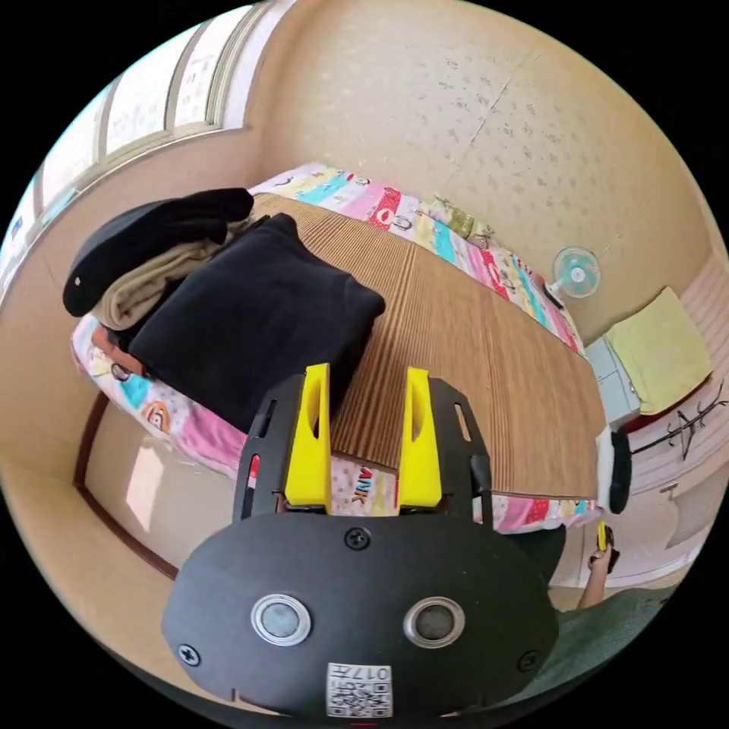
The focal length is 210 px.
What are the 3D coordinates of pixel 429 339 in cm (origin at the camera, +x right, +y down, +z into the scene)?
(17.8, -9.6, 59.7)

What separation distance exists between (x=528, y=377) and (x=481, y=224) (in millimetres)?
1191

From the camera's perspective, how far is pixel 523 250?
4.246ft

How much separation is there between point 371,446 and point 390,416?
7.8cm

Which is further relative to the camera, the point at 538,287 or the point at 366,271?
the point at 538,287

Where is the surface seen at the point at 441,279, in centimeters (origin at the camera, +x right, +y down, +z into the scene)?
(29.5, -36.8, 77.8)

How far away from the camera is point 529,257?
1309 millimetres

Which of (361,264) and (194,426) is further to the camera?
(361,264)

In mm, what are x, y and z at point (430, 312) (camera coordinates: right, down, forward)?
(204, -192, 655)

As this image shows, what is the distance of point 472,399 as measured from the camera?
547 millimetres

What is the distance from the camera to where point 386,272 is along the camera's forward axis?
0.679 meters

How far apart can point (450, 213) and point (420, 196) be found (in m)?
0.310

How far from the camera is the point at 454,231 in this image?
1.156 metres

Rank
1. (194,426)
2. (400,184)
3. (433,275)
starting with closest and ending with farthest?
(194,426), (433,275), (400,184)

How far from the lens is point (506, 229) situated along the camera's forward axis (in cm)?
122.3

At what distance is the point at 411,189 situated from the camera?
1.209m

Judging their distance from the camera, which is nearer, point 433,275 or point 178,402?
point 178,402

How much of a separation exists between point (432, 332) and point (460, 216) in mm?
1148

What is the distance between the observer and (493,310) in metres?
0.806

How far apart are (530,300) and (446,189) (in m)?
0.977

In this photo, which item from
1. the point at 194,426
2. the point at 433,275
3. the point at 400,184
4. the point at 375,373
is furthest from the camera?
the point at 400,184

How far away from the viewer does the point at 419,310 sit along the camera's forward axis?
64.3 centimetres

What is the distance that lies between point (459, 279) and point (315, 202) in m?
0.772
